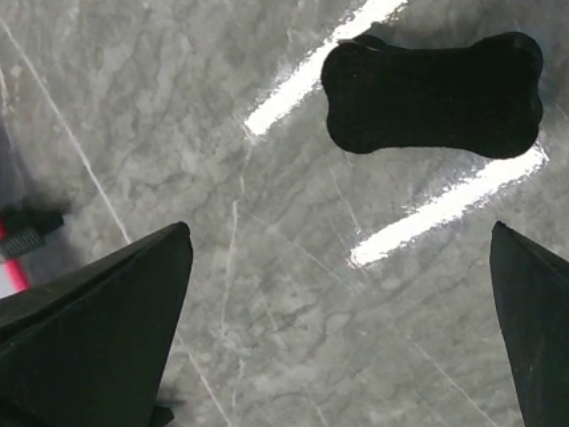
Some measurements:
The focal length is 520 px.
In order to align with the dark bone-shaped eraser at (x=432, y=96), should the arm translate left or right? right
How far in front of the tool tip does the dark bone-shaped eraser at (x=432, y=96) sit along the tool axis, ignoring sideways offset in millimetres? roughly 45 millimetres
